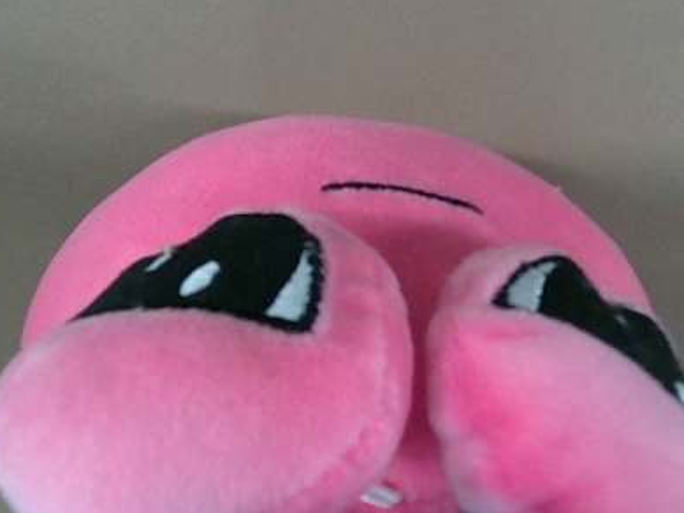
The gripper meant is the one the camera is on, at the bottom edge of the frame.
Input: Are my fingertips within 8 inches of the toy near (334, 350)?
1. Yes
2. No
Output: 1.
